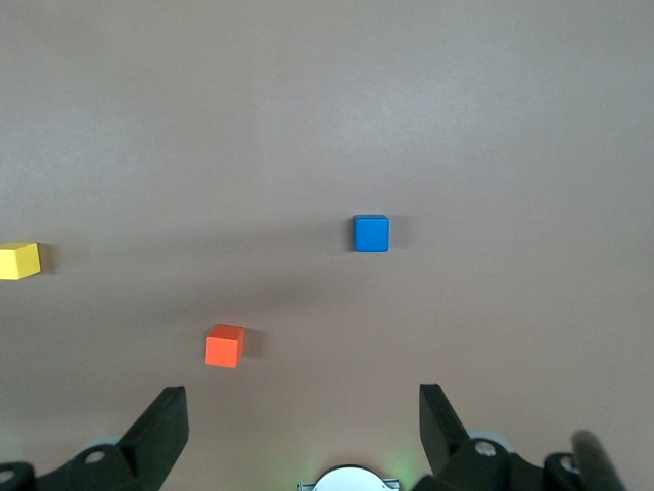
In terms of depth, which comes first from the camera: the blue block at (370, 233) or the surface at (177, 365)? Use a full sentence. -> Of the surface at (177, 365) and the blue block at (370, 233), the one nearer the lens is the blue block at (370, 233).
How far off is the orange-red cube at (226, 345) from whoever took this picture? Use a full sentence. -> In camera coordinates, the orange-red cube at (226, 345) has a depth of 0.626m.
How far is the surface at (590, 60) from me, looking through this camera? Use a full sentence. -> The camera is separated from the surface at (590, 60) by 0.570m.
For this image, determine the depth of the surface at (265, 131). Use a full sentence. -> The photo places the surface at (265, 131) at a depth of 0.606m.
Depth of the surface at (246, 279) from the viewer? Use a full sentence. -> Relative to the camera, the surface at (246, 279) sits at a depth of 0.655m.
